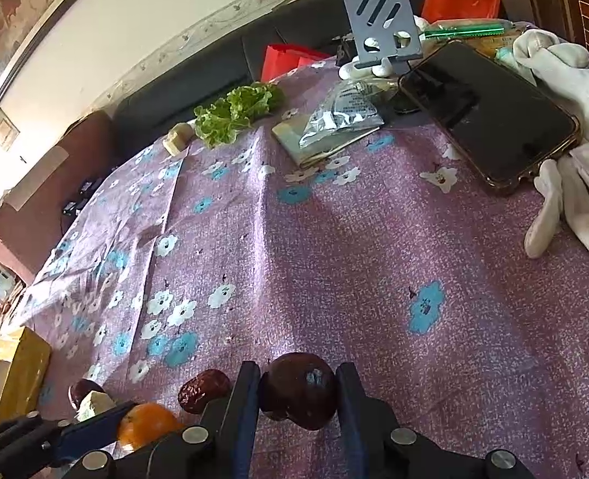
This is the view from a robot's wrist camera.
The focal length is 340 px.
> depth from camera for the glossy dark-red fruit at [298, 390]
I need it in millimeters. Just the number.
99
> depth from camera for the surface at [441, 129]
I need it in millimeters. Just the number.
216
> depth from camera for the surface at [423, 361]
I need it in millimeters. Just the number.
122
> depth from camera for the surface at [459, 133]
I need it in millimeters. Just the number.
201
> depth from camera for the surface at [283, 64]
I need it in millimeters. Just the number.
918
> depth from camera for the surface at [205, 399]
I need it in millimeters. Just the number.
151
